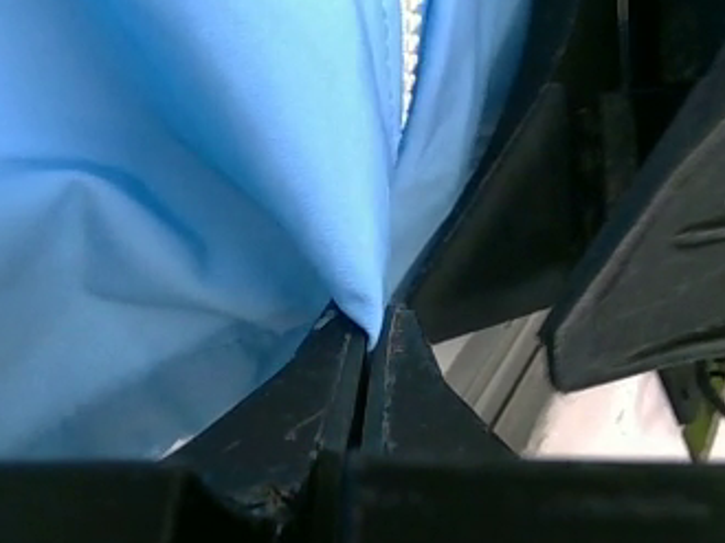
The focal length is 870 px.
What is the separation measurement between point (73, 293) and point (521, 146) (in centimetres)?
10.6

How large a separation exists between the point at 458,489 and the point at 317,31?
0.382ft

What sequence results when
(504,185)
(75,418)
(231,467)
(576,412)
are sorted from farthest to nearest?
(576,412) > (504,185) > (75,418) > (231,467)

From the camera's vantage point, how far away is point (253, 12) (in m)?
0.132

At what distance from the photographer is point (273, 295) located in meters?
0.147

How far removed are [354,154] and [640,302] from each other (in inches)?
2.41

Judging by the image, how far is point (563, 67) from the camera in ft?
0.666

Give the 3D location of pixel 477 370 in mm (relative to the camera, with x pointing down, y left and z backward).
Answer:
(33, -39, -288)

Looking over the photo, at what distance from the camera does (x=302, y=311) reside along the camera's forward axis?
149mm

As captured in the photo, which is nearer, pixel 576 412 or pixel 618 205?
pixel 618 205

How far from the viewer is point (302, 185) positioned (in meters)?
0.132

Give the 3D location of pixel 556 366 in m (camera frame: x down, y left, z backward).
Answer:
(0.016, -0.034, -0.151)

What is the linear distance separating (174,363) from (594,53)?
12.8 centimetres

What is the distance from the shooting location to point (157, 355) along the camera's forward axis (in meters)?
0.144

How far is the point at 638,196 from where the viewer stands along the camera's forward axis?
159 millimetres

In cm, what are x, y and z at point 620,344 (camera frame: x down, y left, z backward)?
(1.3, -4.8, -15.7)

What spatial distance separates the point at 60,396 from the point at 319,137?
57mm

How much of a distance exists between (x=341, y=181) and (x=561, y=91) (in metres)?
0.090

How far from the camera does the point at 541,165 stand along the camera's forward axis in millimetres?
202

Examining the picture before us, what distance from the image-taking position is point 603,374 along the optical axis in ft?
0.511

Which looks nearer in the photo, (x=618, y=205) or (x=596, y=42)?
(x=618, y=205)

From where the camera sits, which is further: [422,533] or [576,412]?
[576,412]

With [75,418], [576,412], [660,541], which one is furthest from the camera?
[576,412]
